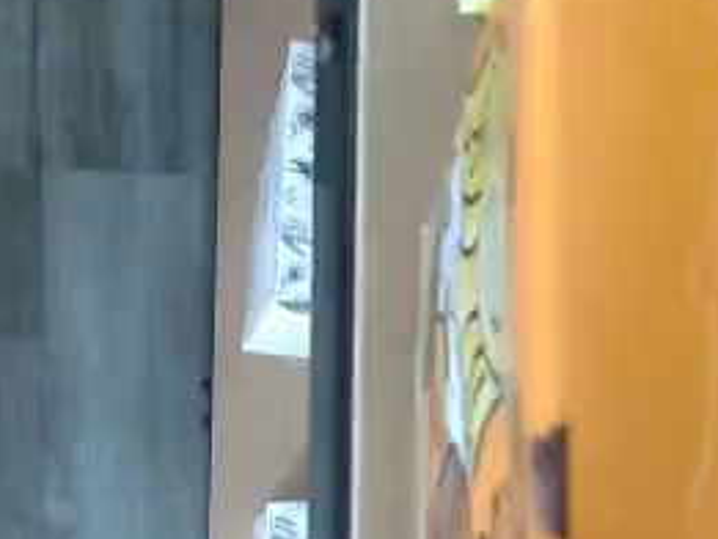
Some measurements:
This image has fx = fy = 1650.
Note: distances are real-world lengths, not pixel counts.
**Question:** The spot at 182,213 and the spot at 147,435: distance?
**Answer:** around 13.8 centimetres

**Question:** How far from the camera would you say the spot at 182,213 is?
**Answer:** around 102.1 centimetres

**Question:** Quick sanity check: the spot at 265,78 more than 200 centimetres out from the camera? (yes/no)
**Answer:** no

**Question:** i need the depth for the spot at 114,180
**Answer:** around 101.9 centimetres

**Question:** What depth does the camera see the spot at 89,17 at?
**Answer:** around 103.5 centimetres

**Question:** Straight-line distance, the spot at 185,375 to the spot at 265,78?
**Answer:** around 18.4 centimetres

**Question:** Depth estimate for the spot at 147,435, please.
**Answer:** around 99.2 centimetres

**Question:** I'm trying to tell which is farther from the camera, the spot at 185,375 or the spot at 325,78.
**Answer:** the spot at 185,375

